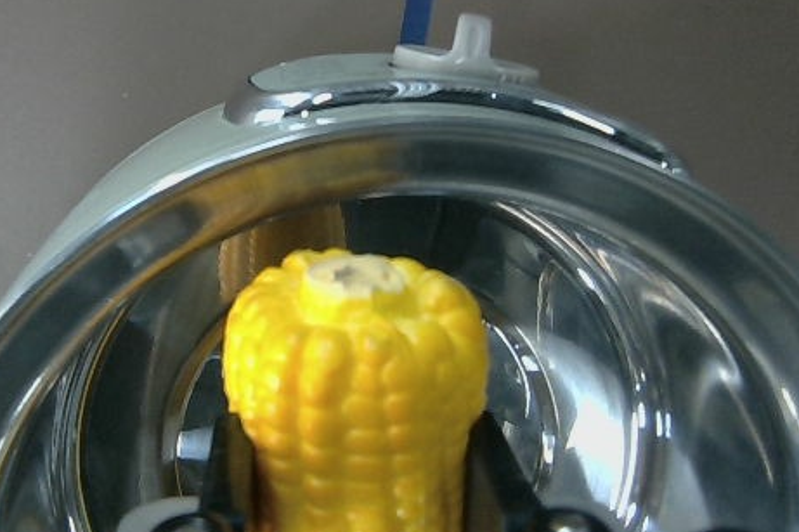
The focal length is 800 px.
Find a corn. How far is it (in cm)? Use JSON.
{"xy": [352, 352], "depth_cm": 13.9}
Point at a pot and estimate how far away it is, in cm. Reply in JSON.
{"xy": [664, 369], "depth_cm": 23.8}
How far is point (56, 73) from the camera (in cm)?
29.1
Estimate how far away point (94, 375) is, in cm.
24.3
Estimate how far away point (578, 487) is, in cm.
27.2
